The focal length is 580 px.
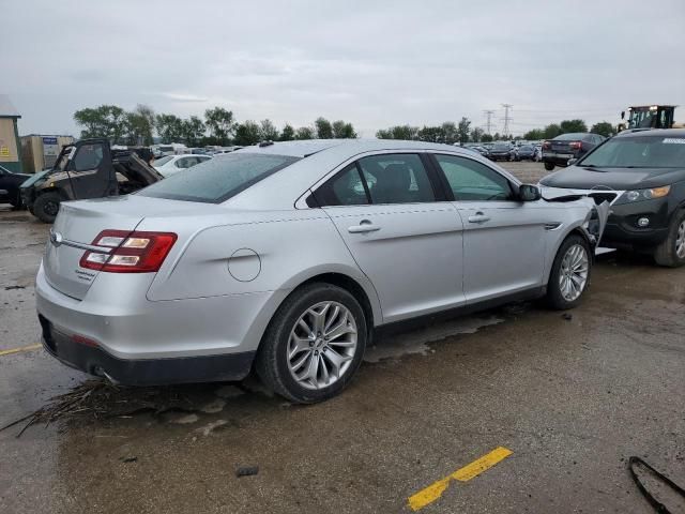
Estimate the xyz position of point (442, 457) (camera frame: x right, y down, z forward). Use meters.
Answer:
(0.51, 1.03, 2.99)

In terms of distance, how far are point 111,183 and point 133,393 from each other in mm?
10052

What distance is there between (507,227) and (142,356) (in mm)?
2993

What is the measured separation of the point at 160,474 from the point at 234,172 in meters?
1.89

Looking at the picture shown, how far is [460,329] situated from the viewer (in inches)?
198

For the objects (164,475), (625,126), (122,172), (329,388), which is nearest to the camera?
(164,475)

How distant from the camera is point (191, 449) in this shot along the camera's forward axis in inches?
121

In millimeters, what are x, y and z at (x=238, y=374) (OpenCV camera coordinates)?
(-578, 649, 3234)

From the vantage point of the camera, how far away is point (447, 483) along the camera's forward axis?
2.76m

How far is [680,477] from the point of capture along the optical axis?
2801 millimetres

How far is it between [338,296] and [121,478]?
152 cm

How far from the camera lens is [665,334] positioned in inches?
192

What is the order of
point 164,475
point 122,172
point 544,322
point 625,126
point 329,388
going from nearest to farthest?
point 164,475 → point 329,388 → point 544,322 → point 122,172 → point 625,126

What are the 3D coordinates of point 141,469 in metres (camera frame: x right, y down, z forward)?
(-1.00, 1.06, 2.90)

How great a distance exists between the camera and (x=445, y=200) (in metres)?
4.31

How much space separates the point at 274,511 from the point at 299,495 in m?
0.16

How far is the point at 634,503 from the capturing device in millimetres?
2619

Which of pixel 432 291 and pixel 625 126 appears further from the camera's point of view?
pixel 625 126

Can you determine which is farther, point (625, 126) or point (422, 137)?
point (422, 137)

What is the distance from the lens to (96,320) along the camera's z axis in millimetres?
2938

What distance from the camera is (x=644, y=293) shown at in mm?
6195

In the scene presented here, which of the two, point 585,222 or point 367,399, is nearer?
point 367,399

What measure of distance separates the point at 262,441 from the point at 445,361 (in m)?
1.67
